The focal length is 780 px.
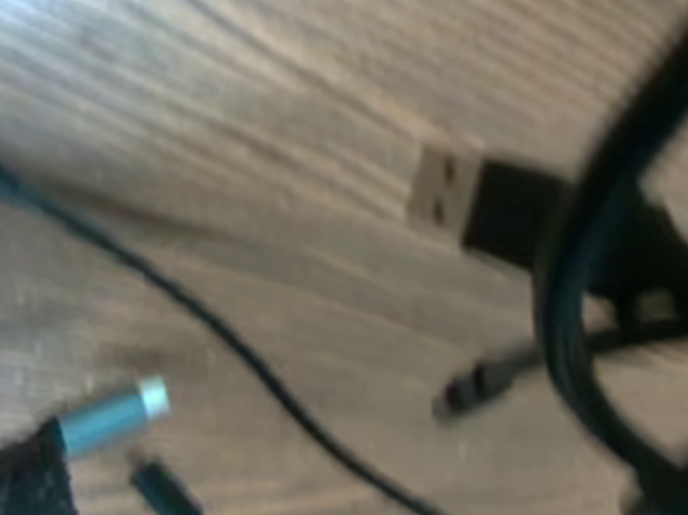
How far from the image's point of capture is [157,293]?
0.28 meters

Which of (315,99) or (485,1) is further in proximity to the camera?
(485,1)

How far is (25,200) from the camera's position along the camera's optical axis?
24.3 cm

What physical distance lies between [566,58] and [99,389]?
0.806 ft

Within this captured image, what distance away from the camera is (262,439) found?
0.32m

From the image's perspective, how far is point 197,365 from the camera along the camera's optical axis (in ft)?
0.96

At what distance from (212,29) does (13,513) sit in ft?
0.64

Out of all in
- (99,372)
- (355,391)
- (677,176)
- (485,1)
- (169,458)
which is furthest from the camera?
(677,176)

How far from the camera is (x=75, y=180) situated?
249 millimetres

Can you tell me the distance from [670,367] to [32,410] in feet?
1.28

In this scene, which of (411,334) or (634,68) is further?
(634,68)

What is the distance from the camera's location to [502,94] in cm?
34.0

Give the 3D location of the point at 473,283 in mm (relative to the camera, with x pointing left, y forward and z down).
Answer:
(-62, 363, 12)

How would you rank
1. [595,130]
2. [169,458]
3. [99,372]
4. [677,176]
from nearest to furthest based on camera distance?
1. [99,372]
2. [169,458]
3. [595,130]
4. [677,176]

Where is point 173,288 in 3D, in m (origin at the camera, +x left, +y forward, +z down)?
(0.057, 0.278, 0.010)

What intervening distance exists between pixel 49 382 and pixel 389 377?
143mm

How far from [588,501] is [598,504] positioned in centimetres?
1.4

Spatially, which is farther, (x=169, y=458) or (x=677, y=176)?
(x=677, y=176)

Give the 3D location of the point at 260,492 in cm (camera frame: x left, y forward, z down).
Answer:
(3.2, 32.7, 9.4)

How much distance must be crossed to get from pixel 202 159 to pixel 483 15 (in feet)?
0.45

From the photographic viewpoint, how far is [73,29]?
235mm

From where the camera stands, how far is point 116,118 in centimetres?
25.0

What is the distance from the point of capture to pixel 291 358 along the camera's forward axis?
1.034 feet
